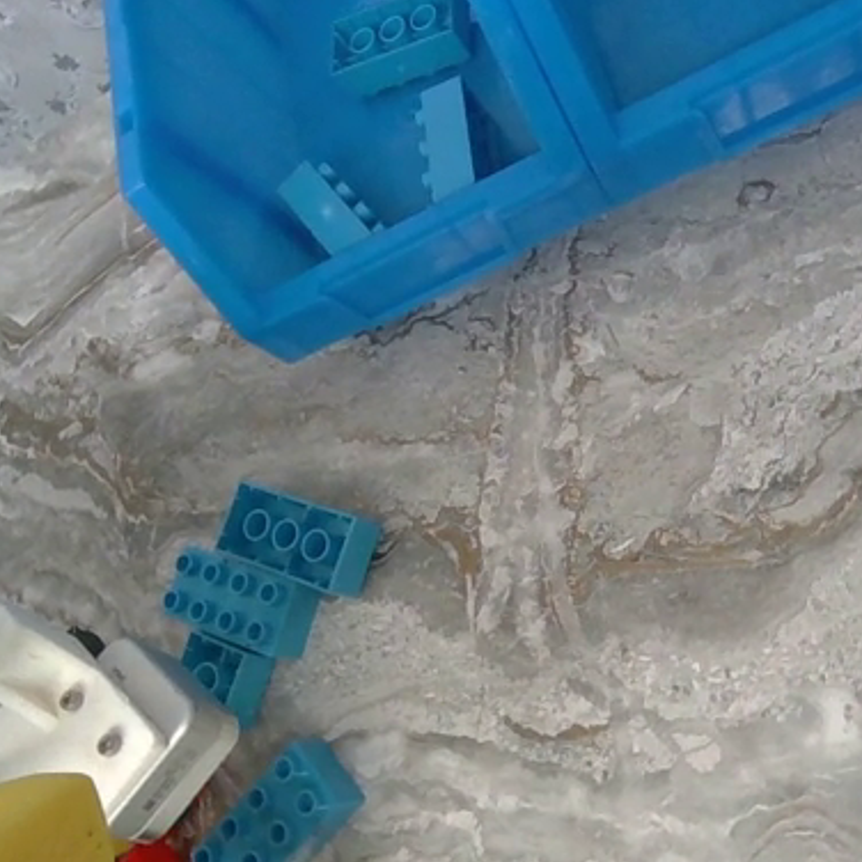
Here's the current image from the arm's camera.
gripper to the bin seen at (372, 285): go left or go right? With the gripper as reference, the bin seen at (372, 285) sits to the left.
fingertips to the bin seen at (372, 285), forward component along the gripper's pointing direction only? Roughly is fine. Along the gripper's pointing direction, the bin seen at (372, 285) lies ahead of the fingertips by 27 centimeters.
